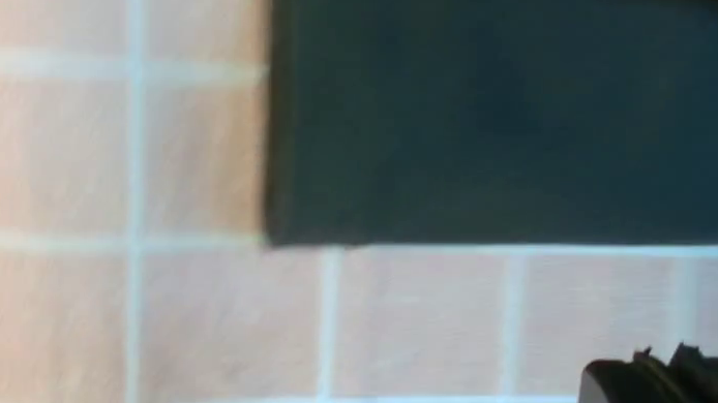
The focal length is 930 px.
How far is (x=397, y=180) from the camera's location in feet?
0.729

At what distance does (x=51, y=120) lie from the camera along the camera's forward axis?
7.78 inches

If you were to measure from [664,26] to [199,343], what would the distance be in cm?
13.8

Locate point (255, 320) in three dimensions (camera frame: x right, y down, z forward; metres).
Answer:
(-0.024, 0.028, 0.217)

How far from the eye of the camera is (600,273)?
0.796ft

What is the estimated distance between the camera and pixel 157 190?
0.678 feet

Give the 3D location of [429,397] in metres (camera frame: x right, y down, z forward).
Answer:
(0.017, 0.048, 0.233)

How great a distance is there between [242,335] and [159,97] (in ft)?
0.191

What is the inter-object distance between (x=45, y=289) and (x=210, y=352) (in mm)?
40

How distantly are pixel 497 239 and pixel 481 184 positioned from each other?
0.014m

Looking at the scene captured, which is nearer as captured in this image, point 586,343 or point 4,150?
point 4,150

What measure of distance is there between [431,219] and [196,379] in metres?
0.067

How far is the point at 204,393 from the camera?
0.706 ft

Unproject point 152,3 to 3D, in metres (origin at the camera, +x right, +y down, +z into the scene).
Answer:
(-0.045, -0.043, 0.202)

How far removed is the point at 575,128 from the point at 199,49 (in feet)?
0.309

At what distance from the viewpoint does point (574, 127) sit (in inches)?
9.20

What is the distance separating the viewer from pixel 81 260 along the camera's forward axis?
0.203 meters

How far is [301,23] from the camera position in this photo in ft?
0.696

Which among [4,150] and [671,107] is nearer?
[4,150]

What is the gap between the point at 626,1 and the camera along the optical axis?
0.769 ft
